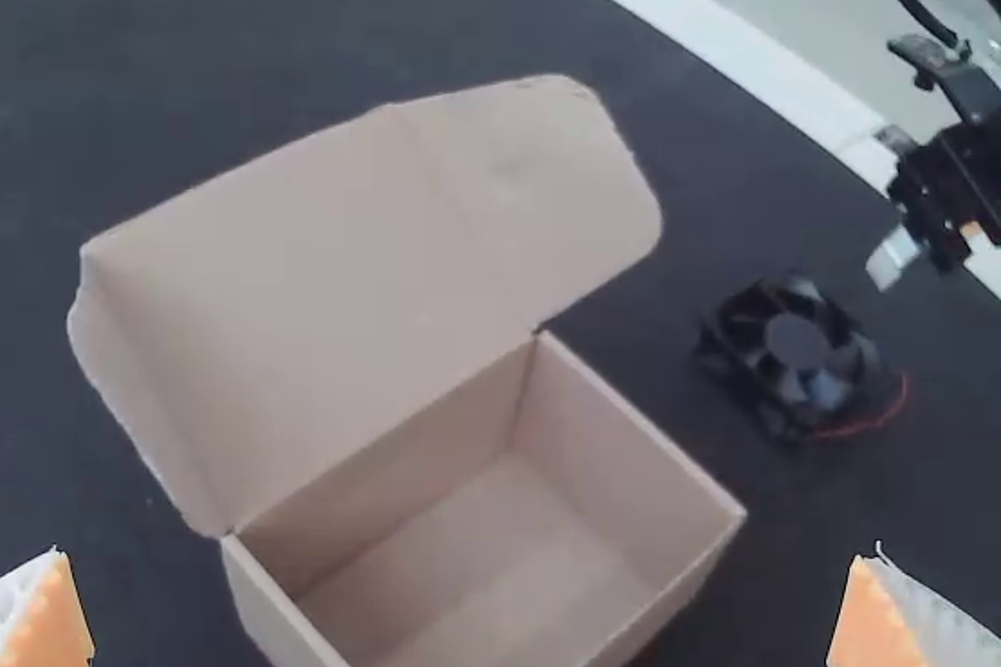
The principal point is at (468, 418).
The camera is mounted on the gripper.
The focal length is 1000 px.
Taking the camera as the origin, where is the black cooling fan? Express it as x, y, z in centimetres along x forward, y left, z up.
[54.6, -18.5, 3.7]
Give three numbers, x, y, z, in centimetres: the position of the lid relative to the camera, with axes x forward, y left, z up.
[39.3, 8.3, 3.8]
